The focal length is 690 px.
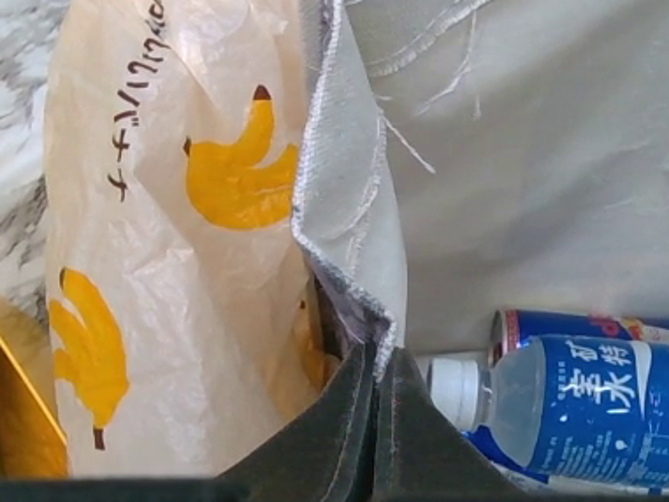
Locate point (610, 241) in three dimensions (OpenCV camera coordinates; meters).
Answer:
(0.137, -0.005, 0.329)

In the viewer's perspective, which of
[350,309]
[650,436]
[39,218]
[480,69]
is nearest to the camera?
[350,309]

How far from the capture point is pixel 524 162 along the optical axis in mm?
270

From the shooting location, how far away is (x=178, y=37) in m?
0.22

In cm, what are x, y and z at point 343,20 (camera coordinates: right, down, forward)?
(0.2, -4.7, 14.2)

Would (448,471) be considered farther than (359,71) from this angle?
No

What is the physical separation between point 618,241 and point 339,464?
0.931ft

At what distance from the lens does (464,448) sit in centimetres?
8.9

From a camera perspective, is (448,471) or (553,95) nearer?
(448,471)

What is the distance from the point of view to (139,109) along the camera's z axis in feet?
0.70

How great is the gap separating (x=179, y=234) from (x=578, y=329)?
0.693ft

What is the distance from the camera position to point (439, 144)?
0.753 ft

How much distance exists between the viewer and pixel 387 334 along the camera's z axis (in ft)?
0.44

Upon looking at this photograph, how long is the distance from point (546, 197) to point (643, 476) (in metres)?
0.13

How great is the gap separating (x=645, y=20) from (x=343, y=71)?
132 mm

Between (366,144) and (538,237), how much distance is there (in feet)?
0.64

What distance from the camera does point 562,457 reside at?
27.2 cm

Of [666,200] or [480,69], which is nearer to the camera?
[480,69]

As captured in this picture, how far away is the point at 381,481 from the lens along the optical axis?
0.08m

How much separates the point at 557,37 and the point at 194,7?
113 millimetres

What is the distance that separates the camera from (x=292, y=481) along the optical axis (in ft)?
0.26

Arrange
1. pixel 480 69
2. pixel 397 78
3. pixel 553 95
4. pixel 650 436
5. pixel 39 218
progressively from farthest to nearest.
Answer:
pixel 39 218
pixel 650 436
pixel 553 95
pixel 480 69
pixel 397 78

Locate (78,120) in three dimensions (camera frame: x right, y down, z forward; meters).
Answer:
(-0.080, -0.041, 0.227)
